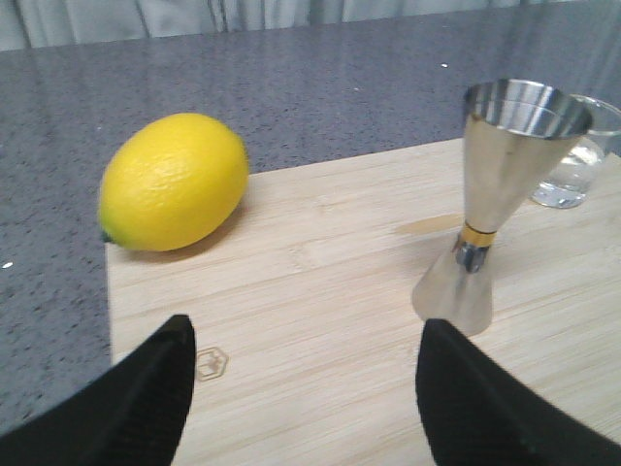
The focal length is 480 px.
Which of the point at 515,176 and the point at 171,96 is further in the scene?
the point at 171,96

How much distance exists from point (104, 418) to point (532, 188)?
168mm

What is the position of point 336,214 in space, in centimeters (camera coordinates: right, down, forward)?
(1.6, 0.0, 30.6)

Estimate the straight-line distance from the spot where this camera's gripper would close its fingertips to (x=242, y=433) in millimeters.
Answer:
100

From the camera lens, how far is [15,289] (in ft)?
0.883

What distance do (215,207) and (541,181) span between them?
6.12 inches

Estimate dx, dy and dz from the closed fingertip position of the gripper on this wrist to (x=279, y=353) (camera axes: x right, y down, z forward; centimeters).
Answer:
(-1.4, 3.3, 10.8)

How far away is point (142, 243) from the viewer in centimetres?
24.7

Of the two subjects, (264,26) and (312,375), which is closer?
(312,375)

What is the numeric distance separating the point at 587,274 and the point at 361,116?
0.782 ft

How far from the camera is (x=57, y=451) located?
0.202 ft

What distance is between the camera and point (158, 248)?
254 millimetres

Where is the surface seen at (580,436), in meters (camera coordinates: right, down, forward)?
(0.039, 0.032, 0.070)

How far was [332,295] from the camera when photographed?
25.3 cm

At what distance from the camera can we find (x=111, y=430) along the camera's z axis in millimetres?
68

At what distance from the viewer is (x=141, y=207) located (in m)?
0.235

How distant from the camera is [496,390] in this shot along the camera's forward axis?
82mm

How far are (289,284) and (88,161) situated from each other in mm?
207

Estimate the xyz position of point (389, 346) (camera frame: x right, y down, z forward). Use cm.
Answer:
(3.8, 6.4, 23.1)

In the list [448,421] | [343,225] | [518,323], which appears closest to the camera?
[448,421]

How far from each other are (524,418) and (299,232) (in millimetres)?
221

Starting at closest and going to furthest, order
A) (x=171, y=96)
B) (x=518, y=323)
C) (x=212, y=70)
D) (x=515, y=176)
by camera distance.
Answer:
1. (x=515, y=176)
2. (x=518, y=323)
3. (x=171, y=96)
4. (x=212, y=70)

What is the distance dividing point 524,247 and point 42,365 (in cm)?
27.1

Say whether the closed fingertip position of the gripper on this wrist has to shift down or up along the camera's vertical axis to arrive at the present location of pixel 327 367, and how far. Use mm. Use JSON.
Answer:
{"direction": "down", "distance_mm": 38}

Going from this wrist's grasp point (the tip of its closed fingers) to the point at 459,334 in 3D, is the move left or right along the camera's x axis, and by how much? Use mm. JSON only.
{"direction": "right", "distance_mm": 32}

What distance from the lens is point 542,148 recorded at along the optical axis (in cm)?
16.7

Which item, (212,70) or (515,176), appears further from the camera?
(212,70)
